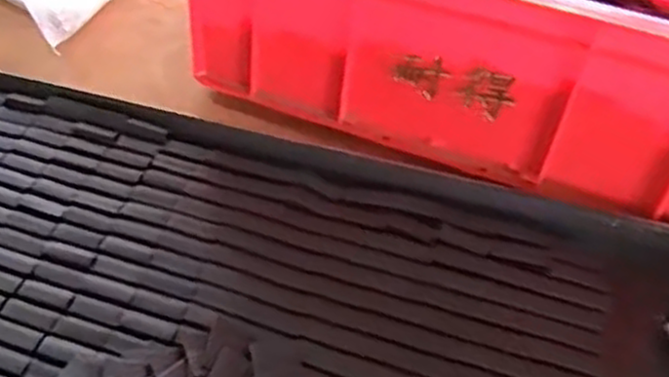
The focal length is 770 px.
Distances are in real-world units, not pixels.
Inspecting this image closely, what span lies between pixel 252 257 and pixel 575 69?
0.221 metres

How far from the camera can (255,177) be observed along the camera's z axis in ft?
1.697

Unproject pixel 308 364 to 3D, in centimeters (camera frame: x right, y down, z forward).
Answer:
(-1.6, 9.4, 42.4)

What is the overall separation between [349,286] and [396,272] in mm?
31

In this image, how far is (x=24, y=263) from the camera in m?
0.451

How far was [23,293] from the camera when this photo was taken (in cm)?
43.7

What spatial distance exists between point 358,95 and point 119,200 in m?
0.179

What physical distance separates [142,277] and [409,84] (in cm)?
21.6

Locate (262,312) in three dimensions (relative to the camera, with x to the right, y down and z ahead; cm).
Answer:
(-4.3, 7.1, 45.0)

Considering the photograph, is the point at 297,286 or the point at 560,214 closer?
the point at 297,286

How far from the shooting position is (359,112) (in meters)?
0.552

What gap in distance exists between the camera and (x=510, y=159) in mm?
538

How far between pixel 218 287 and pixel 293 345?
5.9cm

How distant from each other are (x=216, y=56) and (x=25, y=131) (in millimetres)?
151

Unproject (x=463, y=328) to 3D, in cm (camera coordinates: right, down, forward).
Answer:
(7.1, 7.9, 46.2)

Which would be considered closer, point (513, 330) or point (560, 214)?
point (513, 330)

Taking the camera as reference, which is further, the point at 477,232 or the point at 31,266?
the point at 477,232

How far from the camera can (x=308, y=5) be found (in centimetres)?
50.7

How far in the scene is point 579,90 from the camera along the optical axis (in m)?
0.482

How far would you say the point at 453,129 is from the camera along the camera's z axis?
21.12 inches

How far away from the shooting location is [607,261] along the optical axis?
50.1 cm
